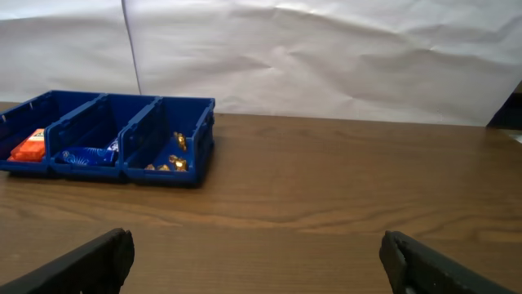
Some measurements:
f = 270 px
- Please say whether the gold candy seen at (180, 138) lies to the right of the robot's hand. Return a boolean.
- False
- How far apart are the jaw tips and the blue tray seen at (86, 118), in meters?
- 0.423 meters.
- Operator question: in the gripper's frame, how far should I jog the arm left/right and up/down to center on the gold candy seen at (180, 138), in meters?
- Left by 0.147 meters, then down by 0.134 meters.
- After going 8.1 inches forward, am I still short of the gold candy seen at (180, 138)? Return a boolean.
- True
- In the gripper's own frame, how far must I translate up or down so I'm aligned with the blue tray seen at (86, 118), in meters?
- Down by 0.080 meters.
